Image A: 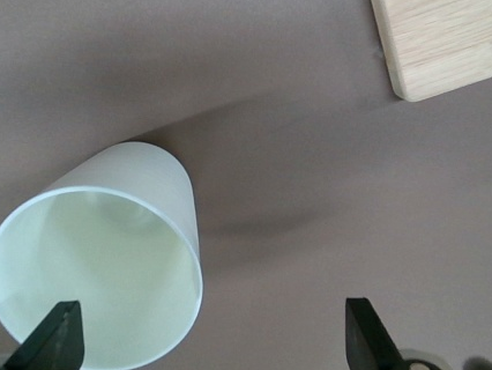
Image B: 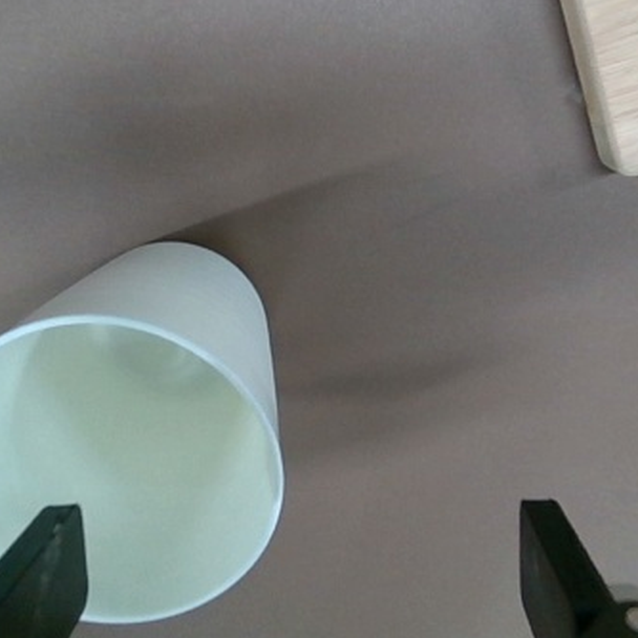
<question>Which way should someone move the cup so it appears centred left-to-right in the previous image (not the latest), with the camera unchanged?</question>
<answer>right</answer>
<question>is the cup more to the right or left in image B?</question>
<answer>left</answer>
